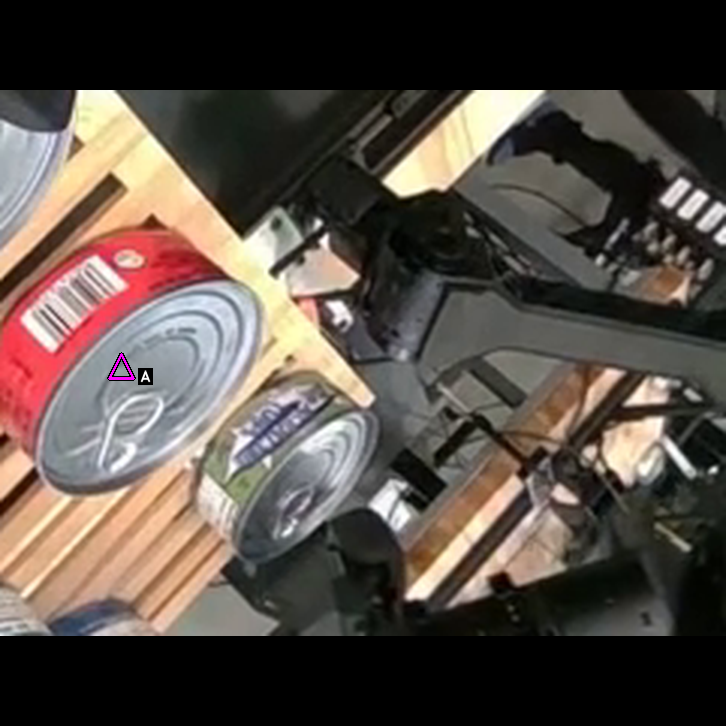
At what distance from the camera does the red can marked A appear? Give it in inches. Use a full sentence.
In this image, the depth of the red can marked A is roughly 11.6 in.

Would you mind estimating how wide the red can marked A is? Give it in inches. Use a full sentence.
A gripper closing on the red can marked A needs an opening of about 3.0 in.

